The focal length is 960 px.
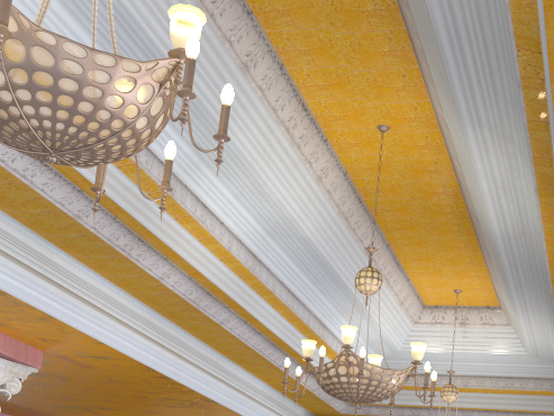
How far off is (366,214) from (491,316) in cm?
311

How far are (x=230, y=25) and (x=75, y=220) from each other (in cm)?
162

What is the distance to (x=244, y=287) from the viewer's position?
8.50 metres

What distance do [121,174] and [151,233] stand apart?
0.60 m

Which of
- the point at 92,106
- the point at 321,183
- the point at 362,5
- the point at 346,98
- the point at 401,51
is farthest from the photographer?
the point at 321,183

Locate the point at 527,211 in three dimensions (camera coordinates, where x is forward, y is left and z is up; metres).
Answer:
(7.13, -1.82, -0.03)

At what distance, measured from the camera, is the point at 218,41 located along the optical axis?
6.11m

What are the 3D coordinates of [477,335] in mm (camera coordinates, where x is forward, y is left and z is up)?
(11354, -2377, -1487)

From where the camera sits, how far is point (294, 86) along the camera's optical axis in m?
6.97

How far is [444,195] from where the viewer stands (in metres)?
8.40

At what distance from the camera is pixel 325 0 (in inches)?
237

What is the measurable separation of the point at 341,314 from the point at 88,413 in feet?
10.7

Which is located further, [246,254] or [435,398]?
[435,398]

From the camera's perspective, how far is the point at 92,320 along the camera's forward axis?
714 cm

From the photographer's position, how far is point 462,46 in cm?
535

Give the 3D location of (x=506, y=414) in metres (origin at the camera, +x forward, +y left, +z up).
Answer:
(11.77, -2.88, -2.54)

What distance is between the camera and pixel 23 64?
293 cm

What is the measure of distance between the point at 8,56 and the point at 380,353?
939cm

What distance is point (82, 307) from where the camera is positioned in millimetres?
6975

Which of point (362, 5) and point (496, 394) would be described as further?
point (496, 394)

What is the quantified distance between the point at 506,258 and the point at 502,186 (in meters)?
1.51

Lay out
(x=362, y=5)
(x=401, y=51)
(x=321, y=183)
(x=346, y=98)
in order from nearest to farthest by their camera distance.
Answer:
1. (x=362, y=5)
2. (x=401, y=51)
3. (x=346, y=98)
4. (x=321, y=183)

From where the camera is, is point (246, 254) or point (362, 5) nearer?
point (362, 5)
